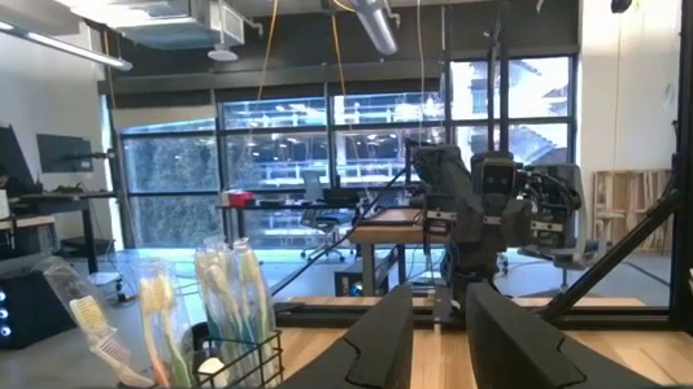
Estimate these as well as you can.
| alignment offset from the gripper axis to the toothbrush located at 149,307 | 23.0 centimeters to the left; 13.2 centimeters down |
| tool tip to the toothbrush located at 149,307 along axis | 21.6 centimeters |
